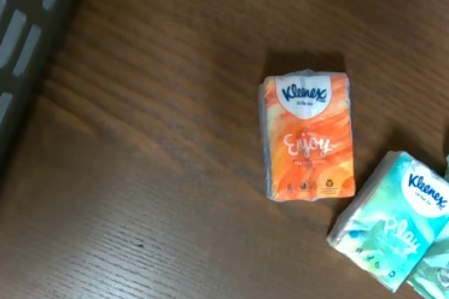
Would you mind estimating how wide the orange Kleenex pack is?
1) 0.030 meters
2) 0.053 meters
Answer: 2
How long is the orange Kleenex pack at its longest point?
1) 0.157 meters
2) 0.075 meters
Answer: 2
